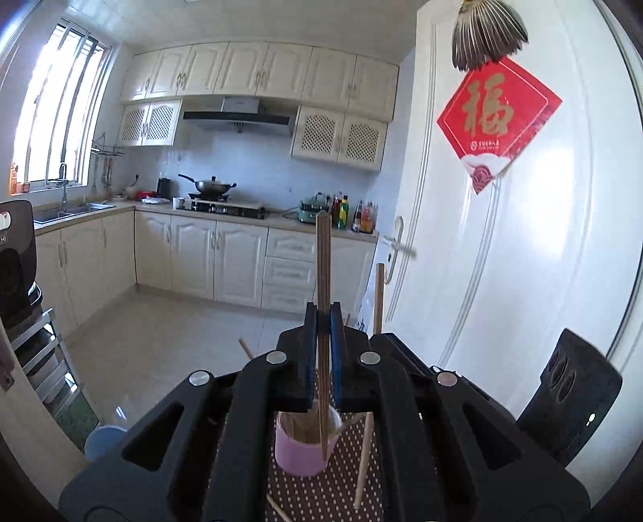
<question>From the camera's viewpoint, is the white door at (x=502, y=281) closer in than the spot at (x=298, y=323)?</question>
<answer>Yes</answer>
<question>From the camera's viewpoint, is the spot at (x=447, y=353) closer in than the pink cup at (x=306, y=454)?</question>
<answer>No</answer>
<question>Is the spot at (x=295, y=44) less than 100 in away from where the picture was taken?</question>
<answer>Yes</answer>
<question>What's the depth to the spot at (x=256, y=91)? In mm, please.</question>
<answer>It's 1648 mm away.</answer>
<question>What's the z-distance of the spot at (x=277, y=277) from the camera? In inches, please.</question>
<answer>Maybe 74 in.</answer>
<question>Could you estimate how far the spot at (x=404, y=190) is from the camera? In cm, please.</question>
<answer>I'd estimate 84 cm.</answer>
